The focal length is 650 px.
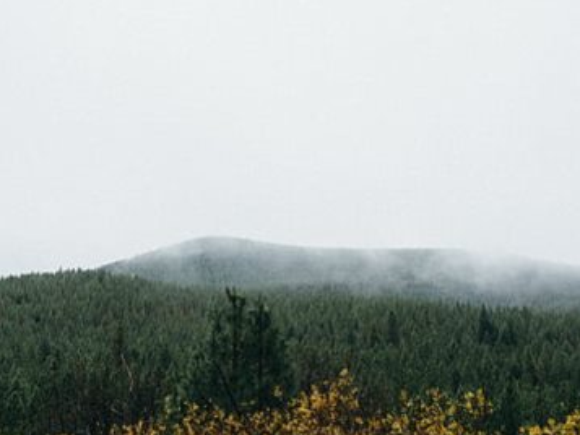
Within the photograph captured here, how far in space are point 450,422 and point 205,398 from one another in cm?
3271

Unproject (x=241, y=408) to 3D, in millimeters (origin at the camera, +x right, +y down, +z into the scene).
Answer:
(-670, 2555, 8981)

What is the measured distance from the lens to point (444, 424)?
325 inches

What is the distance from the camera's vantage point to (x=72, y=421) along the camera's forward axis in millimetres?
62827

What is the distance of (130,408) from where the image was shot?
64488 millimetres

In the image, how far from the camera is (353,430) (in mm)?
8034

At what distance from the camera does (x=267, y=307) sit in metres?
39.5

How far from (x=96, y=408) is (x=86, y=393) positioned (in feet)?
9.06

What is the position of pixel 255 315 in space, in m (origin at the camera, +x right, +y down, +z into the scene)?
(-2.06, 5.71, 38.78)

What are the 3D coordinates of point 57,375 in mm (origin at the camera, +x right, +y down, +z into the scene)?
(-26533, 17884, 74972)

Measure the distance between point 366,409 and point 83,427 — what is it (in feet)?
185

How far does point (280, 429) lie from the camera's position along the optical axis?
323 inches

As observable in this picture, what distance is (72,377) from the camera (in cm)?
7154

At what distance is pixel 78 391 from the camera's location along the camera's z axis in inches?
2597

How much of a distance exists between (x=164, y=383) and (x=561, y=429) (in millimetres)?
64253

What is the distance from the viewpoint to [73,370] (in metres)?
74.3

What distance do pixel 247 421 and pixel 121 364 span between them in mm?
69767

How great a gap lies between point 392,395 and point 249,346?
3713cm
